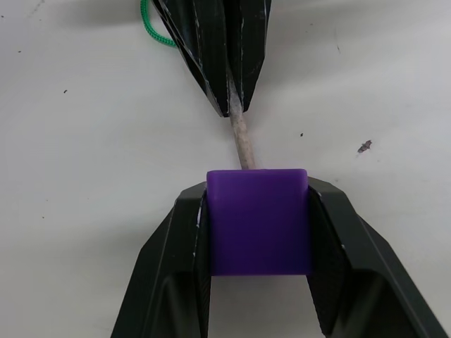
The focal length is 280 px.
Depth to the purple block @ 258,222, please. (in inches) From the lens, the purple block @ 258,222 is about 3.0 in away.
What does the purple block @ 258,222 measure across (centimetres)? To fit around the purple block @ 258,222, the fingers should spread 2.7 cm.
